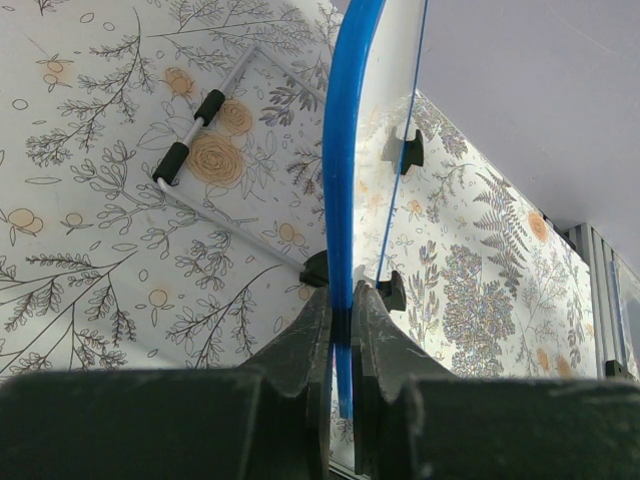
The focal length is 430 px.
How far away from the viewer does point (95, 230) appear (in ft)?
0.728

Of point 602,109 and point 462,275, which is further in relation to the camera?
point 602,109

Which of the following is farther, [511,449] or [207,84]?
[207,84]

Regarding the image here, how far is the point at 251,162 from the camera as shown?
0.960ft

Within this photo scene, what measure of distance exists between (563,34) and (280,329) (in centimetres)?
42.0

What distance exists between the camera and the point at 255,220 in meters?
0.278

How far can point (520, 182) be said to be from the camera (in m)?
0.586

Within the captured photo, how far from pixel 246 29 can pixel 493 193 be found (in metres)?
0.309

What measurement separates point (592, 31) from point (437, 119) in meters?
0.179

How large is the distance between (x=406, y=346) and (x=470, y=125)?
0.492 meters

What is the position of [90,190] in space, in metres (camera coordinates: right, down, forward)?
(-0.116, -0.025, 0.228)

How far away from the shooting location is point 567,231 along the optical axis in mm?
632

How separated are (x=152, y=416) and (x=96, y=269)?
0.675 ft

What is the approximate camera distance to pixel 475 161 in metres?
0.479

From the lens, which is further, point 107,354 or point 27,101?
point 27,101

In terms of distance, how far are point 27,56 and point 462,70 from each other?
0.404 metres

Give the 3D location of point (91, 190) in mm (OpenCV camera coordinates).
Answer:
(-116, -25, 228)

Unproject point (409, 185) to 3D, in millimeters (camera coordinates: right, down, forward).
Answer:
(82, -49, 387)

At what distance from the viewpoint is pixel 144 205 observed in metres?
0.241

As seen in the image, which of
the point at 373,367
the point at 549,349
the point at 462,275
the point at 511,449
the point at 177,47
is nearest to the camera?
the point at 511,449

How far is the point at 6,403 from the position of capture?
0.116 ft

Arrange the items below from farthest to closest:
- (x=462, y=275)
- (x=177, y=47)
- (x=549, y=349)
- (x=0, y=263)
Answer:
(x=549, y=349) > (x=462, y=275) > (x=177, y=47) > (x=0, y=263)

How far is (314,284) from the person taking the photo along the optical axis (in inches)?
11.11
